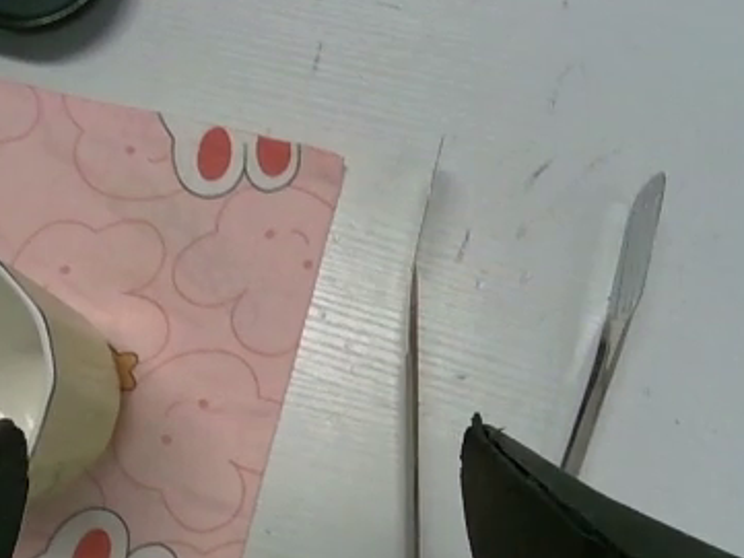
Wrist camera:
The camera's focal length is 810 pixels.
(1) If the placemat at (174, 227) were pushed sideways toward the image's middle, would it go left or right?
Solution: right
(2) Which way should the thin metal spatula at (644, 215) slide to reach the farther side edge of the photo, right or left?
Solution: left
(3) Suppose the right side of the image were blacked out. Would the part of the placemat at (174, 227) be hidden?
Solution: no
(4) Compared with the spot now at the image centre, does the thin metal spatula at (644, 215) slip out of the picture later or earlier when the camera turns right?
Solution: later
